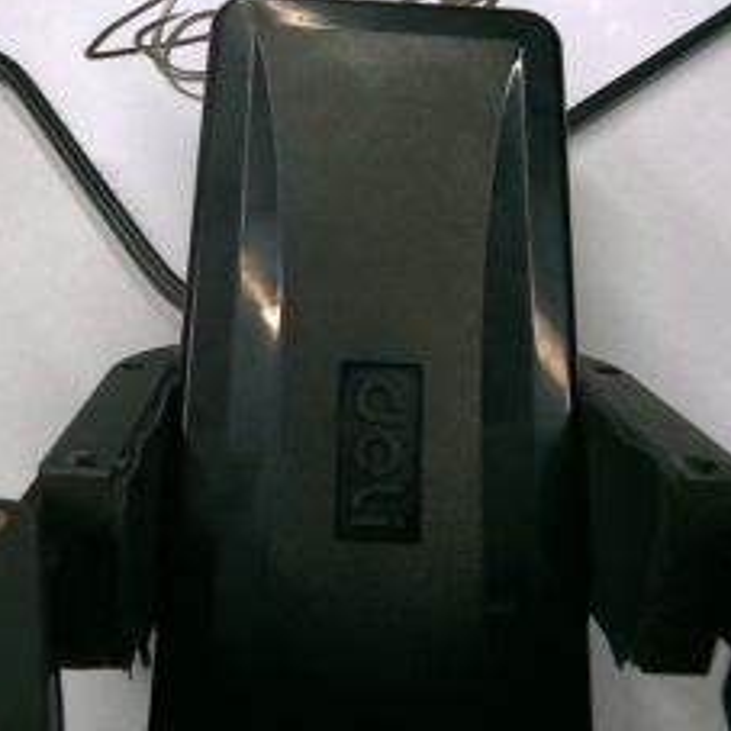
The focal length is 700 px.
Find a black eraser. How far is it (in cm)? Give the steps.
Location: (375, 359)
Opposite edges: (181, 363), (571, 363)
Apparent span = 571 - 181 = 390 px
Real span ~ 4.2 cm
Distance from the camera = focal length * real span / apparent span = 700 * 4.2 / 390 = 7.5 cm
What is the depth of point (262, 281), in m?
0.077
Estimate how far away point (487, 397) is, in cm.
7.4
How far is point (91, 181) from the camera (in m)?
0.125
